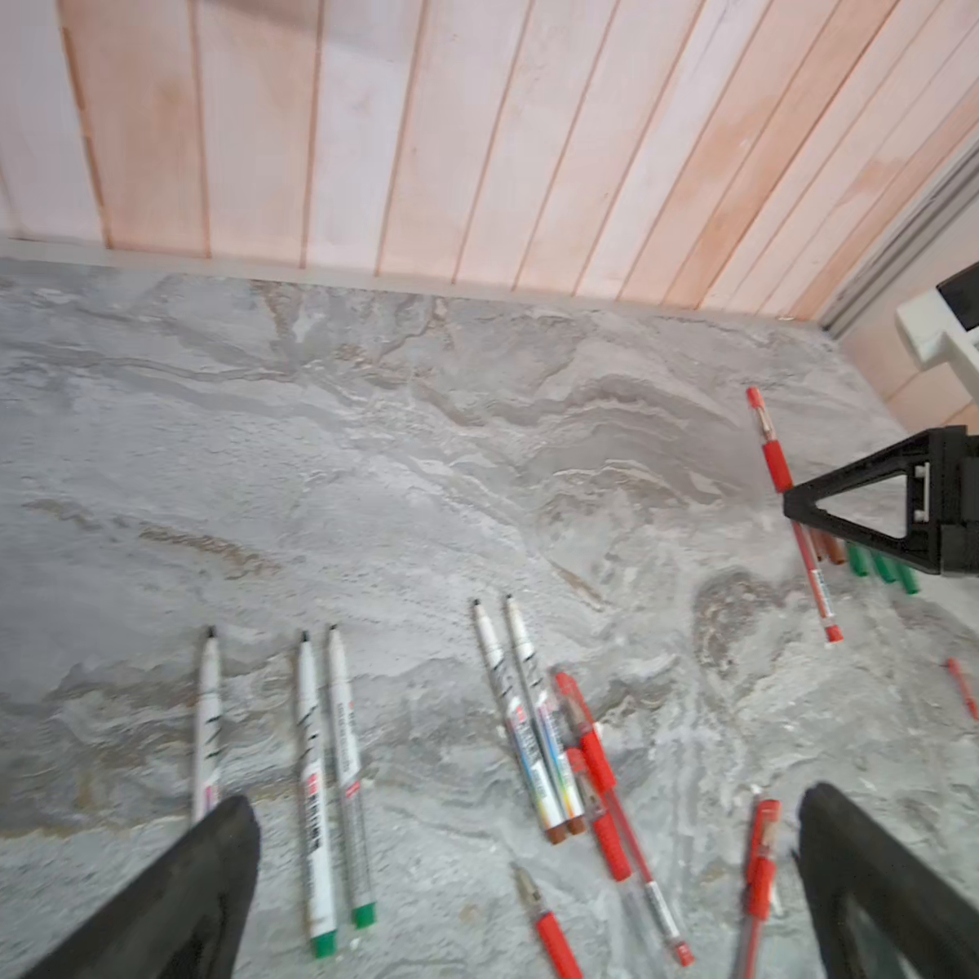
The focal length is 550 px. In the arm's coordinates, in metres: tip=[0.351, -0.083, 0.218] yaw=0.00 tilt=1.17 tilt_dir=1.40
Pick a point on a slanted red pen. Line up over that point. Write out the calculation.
Slanted red pen: at (600, 773)
Going straight down, the gripper lands at: (367, 906)
Error right in the image ≈ 0.117 m
Error up in the image ≈ 0.060 m
Image right, in the arm's axes = (cos(yaw), sin(yaw)) = (cos(0.00), sin(0.00)) = (1.000, 0.000)
Image up, in the arm's axes = (-sin(yaw), cos(yaw)) = (0.000, 1.000)
Move = error right × image right + error up × image up = 0.117 × (1.000, 0.000) + 0.060 × (0.000, 1.000) = (0.117, 0.060) m
New position = tip + move = (0.351, -0.083) + (0.117, 0.060) = (0.468, -0.023) m
Length of the move = √(0.117² + 0.060²) = 0.131 m
Lined up to begin with (within 0.02 m)? 0.131 ≥ 0.02, so no
